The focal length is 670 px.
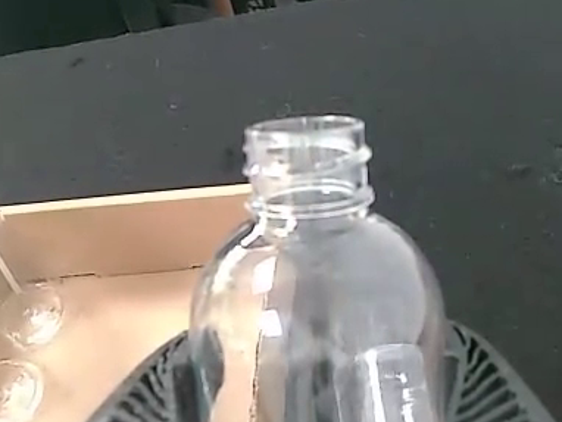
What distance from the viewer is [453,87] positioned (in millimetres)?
344

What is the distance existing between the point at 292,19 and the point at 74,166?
0.153m

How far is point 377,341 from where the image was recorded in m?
0.127

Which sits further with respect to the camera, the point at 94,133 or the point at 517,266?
the point at 94,133

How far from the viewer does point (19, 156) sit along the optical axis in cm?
39.1

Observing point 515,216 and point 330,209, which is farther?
point 515,216

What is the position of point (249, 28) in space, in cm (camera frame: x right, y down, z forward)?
(-1.9, -11.1, 41.3)

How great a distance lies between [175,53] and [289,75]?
0.078 m

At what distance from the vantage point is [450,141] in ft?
1.060

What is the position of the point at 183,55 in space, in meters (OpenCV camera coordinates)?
(-0.058, -0.094, 0.412)

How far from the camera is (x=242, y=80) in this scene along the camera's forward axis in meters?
0.386

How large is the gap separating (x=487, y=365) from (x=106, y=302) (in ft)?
0.734

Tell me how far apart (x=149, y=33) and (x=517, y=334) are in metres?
0.295

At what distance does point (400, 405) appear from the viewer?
12.5 cm

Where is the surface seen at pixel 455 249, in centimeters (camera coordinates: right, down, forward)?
(7.7, 1.7, 28.8)

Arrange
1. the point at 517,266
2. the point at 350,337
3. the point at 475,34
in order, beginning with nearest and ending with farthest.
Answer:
1. the point at 350,337
2. the point at 517,266
3. the point at 475,34

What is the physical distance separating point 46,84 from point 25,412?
212 millimetres

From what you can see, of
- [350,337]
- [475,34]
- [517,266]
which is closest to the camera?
[350,337]

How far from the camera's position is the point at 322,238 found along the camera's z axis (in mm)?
134

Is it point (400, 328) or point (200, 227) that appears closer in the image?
point (400, 328)

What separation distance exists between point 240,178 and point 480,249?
0.415 ft

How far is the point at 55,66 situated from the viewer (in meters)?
0.434

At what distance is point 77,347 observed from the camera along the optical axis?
308mm
